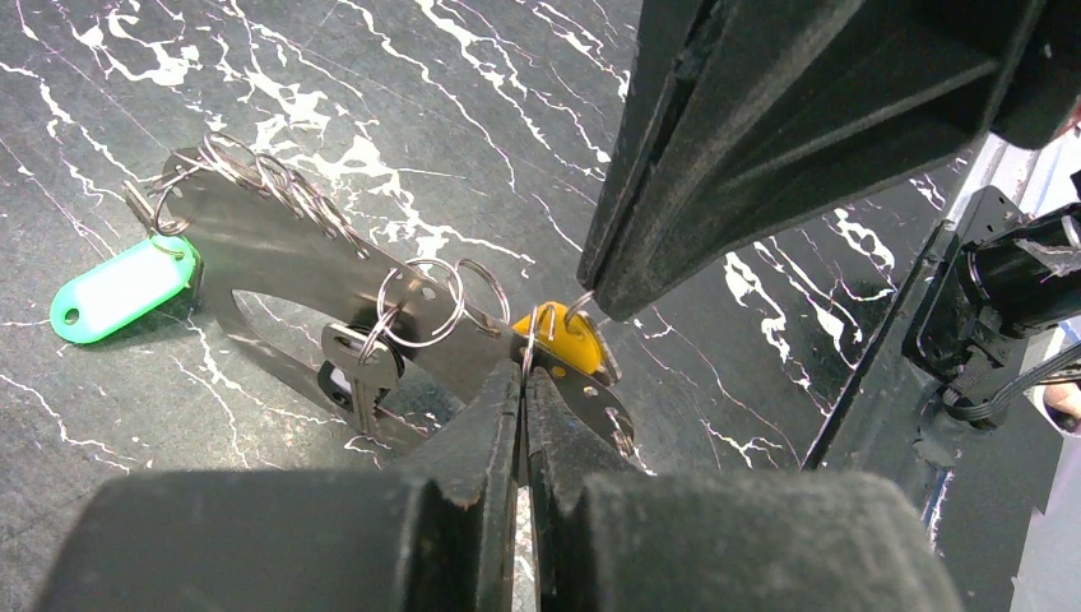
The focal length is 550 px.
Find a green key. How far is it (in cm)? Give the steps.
Pixel: (129, 286)
Edges: (107, 260), (139, 316)
Size in pixels = √((139 - 107)² + (316 - 260)²) = 64 px
Actual size ≈ 2.2 cm
Distance = focal length × actual size / size in pixels = 550 × 2.2 / 64 = 18.9 cm
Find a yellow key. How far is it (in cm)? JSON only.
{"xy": [573, 343], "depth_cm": 14.1}
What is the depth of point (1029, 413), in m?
0.33
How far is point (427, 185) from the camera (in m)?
0.25
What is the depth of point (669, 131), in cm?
9.6
